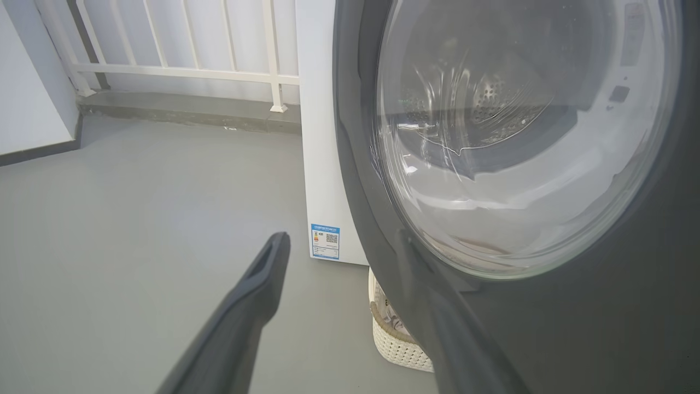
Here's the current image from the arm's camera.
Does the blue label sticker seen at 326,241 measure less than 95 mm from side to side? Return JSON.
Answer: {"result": true}
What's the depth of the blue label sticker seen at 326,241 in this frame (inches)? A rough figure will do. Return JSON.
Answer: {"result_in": 24}
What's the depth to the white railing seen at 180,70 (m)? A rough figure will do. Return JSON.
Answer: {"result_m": 1.25}
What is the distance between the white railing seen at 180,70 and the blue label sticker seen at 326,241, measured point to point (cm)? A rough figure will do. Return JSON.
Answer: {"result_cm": 118}
